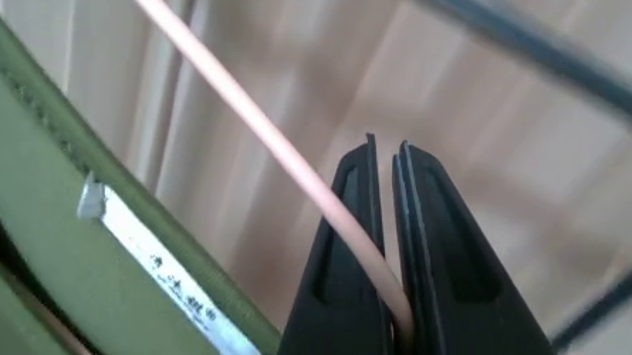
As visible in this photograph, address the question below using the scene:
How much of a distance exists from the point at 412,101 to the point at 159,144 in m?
0.440

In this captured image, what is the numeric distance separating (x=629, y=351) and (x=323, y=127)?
0.597m

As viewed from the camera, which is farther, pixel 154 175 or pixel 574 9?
pixel 154 175

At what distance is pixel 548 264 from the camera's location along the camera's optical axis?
64.6cm

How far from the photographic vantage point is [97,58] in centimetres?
72.5

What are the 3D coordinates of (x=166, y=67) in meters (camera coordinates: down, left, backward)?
(-0.165, 0.221, -0.714)

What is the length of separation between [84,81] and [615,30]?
29.20 inches

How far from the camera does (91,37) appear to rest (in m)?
0.703

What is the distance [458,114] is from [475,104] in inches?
1.00

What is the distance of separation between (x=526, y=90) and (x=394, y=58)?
0.537ft

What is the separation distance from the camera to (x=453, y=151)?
0.606m

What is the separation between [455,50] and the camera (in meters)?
0.535

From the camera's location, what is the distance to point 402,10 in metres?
0.534

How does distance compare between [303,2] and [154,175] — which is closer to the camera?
[303,2]

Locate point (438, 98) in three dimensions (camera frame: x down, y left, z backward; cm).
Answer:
(-10.0, -15.8, -57.5)

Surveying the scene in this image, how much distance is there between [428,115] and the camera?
594 millimetres

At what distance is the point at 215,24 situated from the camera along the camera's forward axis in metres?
0.642

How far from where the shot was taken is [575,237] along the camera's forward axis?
0.606 metres

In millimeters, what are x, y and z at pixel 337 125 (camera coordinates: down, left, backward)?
(-74, -34, -661)

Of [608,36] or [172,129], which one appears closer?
[608,36]

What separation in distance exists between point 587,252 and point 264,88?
1.693ft
